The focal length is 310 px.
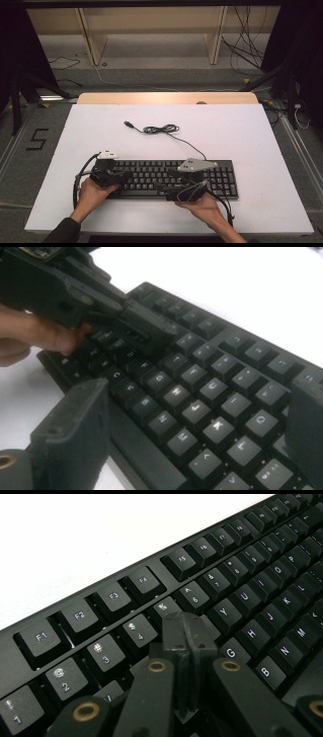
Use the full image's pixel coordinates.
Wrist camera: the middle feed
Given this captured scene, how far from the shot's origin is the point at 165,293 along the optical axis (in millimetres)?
286

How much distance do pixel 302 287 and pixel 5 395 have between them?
0.923ft

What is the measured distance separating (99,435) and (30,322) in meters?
0.147

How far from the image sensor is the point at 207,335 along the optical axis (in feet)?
0.743

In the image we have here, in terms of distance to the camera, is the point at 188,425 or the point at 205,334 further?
the point at 205,334

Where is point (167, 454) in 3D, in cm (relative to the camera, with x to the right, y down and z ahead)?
(0.3, 4.9, 17.4)

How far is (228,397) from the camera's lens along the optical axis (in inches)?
7.35

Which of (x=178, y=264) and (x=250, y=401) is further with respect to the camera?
(x=178, y=264)

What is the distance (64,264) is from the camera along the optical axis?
21.3cm

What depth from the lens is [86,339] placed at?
0.267 metres

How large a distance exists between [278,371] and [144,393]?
3.39 inches

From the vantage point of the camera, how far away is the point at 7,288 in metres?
0.185

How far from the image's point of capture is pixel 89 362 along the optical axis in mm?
245

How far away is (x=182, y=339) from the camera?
22.9cm

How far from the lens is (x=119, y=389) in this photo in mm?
216

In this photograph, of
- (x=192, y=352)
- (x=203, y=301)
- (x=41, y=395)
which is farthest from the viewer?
(x=203, y=301)

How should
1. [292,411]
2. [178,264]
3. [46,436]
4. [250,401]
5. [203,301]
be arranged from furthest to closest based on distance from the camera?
[178,264]
[203,301]
[250,401]
[292,411]
[46,436]

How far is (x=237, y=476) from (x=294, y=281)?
0.682 ft

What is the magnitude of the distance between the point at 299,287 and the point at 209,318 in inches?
4.01

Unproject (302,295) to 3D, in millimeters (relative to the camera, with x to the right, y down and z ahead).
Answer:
(123, -63, 266)

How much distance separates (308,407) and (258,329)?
0.176 m

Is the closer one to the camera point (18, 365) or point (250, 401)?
point (250, 401)

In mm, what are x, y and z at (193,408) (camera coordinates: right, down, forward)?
(20, 24, 184)
